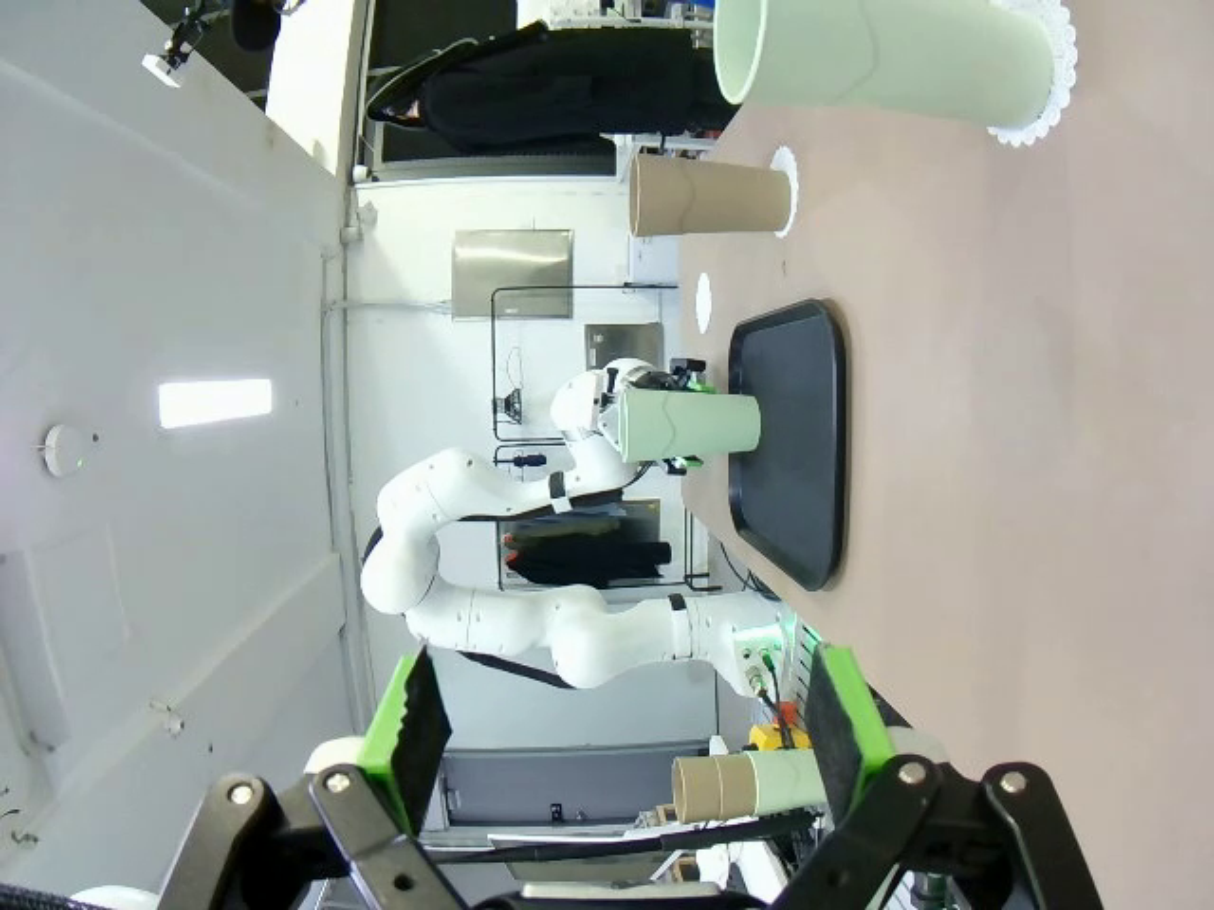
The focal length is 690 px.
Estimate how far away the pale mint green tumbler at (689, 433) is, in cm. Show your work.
Physical size ≈ 7.1 cm
Opposite edges: (689, 393), (689, 455)
Apparent size = 455 - 393 = 62 px
Depth = focal length · physical size / apparent size = 690 · 7.1 / 62 = 79.0 cm
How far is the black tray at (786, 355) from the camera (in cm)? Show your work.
Physical size ≈ 26.3 cm
Opposite edges: (787, 308), (787, 573)
Apparent size = 573 - 308 = 265 px
Depth = focal length · physical size / apparent size = 690 · 26.3 / 265 = 68.5 cm
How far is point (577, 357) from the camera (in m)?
4.41
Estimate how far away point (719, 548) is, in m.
4.26
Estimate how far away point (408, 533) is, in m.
1.03
